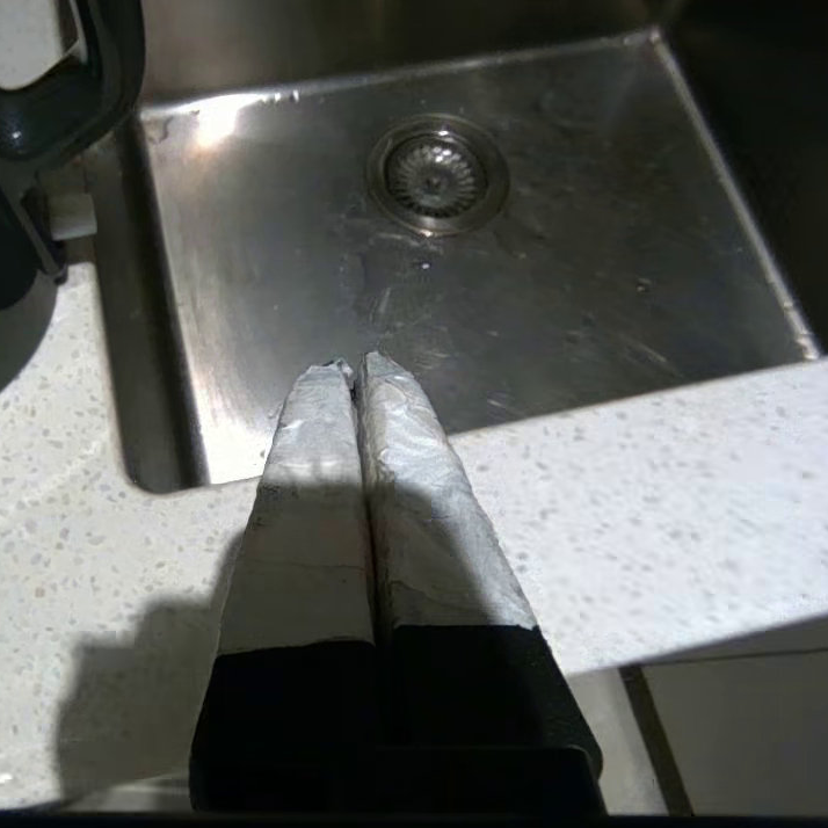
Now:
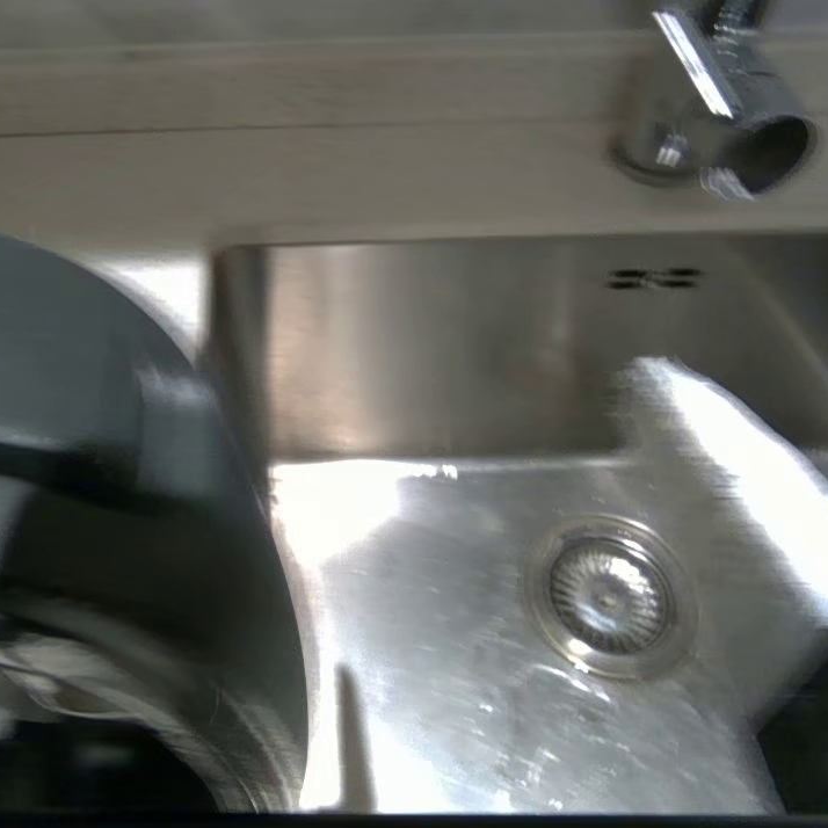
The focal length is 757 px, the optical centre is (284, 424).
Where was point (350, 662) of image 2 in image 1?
[231, 253]
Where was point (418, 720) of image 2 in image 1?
[289, 284]
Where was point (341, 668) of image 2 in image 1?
[223, 259]
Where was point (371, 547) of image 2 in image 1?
[236, 166]
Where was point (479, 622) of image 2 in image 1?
[330, 210]
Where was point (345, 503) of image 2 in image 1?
[210, 135]
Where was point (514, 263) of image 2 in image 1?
out of view
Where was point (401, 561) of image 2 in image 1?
[263, 174]
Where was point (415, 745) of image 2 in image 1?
[289, 300]
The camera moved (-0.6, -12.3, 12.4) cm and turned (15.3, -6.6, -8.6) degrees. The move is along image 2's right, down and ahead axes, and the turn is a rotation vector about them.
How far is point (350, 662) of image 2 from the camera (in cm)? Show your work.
In image 1: (231, 253)
Lens distortion: small
Without the rotation = (231, 253) rotated by (-15.3, 6.6, 8.6) degrees = (329, 458)
Disparity in y = 458 - 662 = -204 px
Pixels from centre = 458 - 424 = 34 px
Depth = (focal length * move down - pixels from centre * move ahead) / disparity = (757 * (-12.3) - 34 * 12.4) / (-204) = (-9311.1 - 421.6) / (-204) = -9732.7 / (-204) = 47.7 cm
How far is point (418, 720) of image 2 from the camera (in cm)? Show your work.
In image 1: (289, 284)
Lens distortion: small
Without the rotation = (289, 284) rotated by (-15.3, 6.6, 8.6) degrees = (382, 496)
Disparity in y = 496 - 720 = -224 px
Pixels from centre = 496 - 424 = 72 px
Depth = (focal length * move down - pixels from centre * move ahead) / disparity = (757 * (-12.3) - 72 * 12.4) / (-224) = (-9311.1 - 892.8) / (-224) = -10203.9 / (-224) = 45.6 cm
